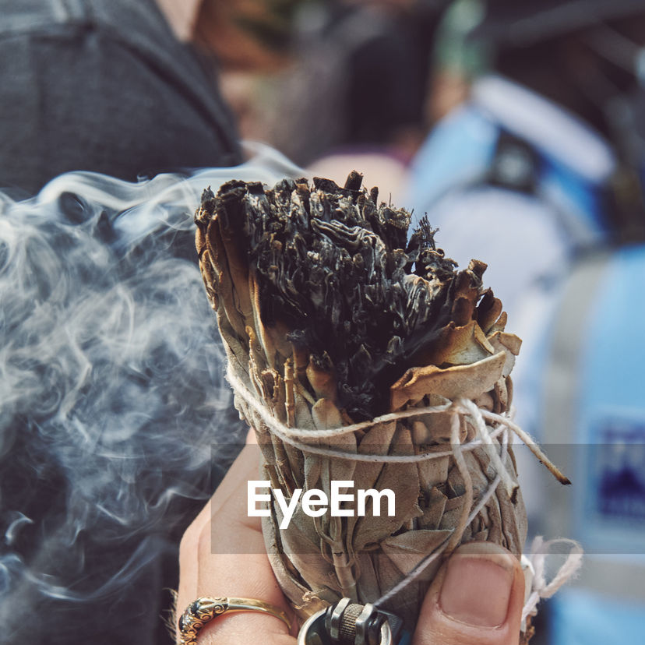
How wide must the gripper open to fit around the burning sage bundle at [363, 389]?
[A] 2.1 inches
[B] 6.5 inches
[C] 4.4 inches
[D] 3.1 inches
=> A
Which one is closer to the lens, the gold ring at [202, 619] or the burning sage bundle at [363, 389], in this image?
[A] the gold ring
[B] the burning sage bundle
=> B
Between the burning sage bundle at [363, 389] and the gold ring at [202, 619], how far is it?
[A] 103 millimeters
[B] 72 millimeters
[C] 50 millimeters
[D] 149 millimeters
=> B
